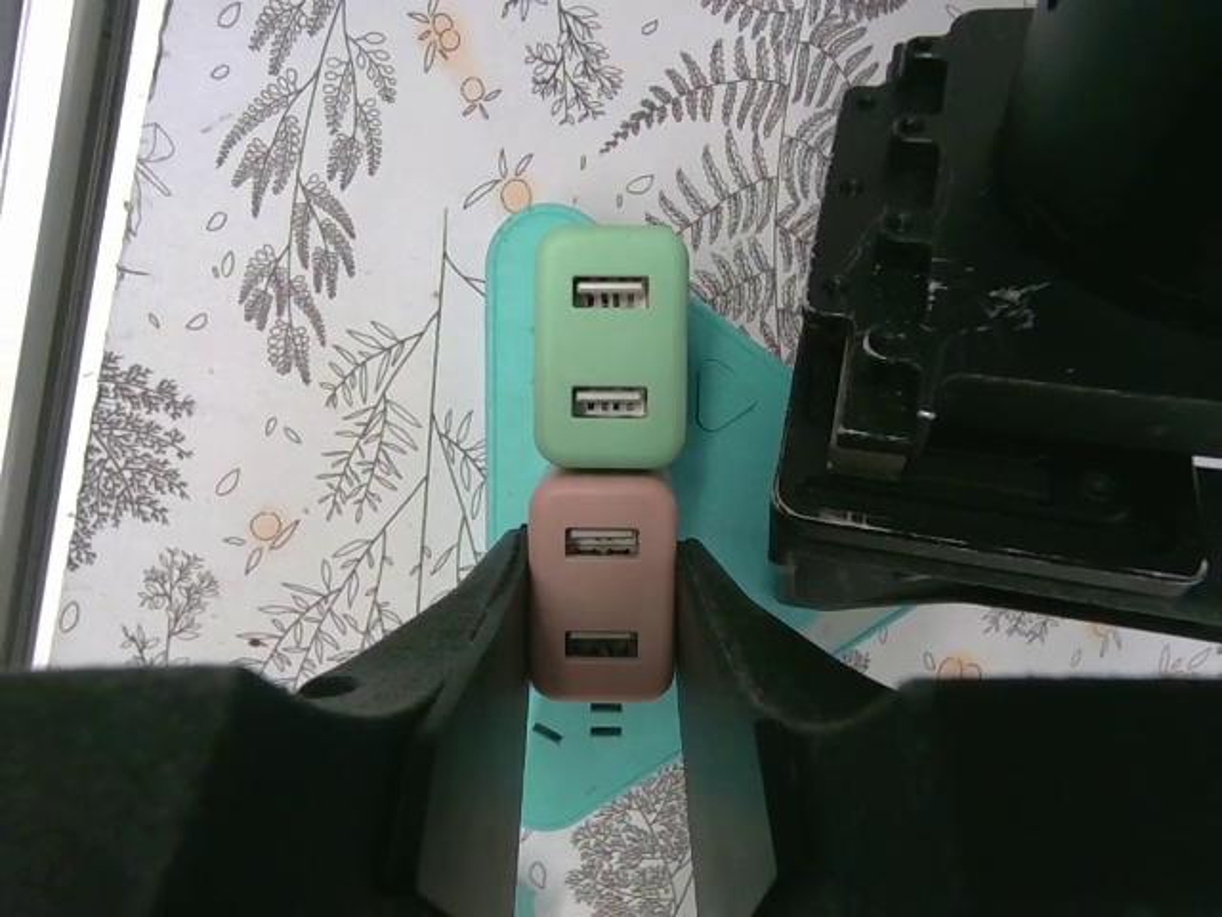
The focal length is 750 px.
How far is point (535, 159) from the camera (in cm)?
19.5
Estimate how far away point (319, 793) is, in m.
0.045
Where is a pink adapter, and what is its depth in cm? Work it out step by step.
Pixel: (604, 526)
Edges: (603, 472), (603, 700)
Apparent span = 700 - 472 = 228 px
Real span ≈ 4.0 cm
Depth = focal length · real span / apparent span = 750 · 4.0 / 228 = 13.2 cm
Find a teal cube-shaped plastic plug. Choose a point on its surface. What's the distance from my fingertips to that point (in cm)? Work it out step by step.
Where the fingertips would meet: at (606, 552), depth ≈ 14.9 cm
Teal cube-shaped plastic plug: at (608, 281), depth ≈ 12.7 cm
Ahead = object depth - fingertip depth = 12.7 - 14.9 = -2.2 cm
Right of the fingertips ≈ 0.1 cm
Down from the fingertips ≈ -4.8 cm
Straight-line distance = √(ahead² + right² + down²) = √((-2.2)² + 0.1² + (-4.8)²) = 5.3 cm
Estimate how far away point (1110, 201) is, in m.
0.081
